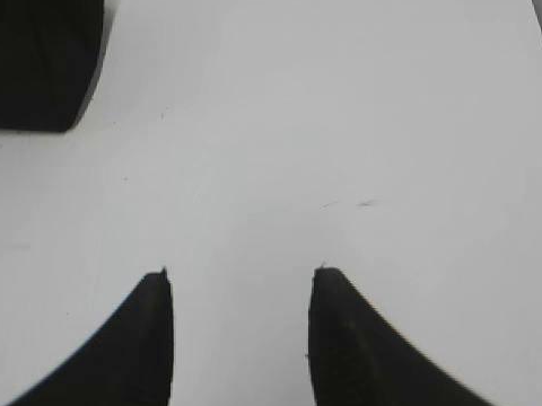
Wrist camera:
1. Which sits in front relative to the camera, the surface at (x=452, y=169) or the spot at (x=0, y=42)?
The spot at (x=0, y=42).
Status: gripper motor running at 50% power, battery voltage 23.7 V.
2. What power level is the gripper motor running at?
50%
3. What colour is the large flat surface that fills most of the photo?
White or pale grey
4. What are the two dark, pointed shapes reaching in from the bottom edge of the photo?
They are the fingers of the gripper.
5. Could you work out the distance between the spot at (x=0, y=42) and the surface at (x=452, y=169)?
~31.3 cm.
6. Distance of the surface at (x=233, y=133) from camera < 20 cm?
No.
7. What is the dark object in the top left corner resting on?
It appears to be resting on the pale, flat surface.
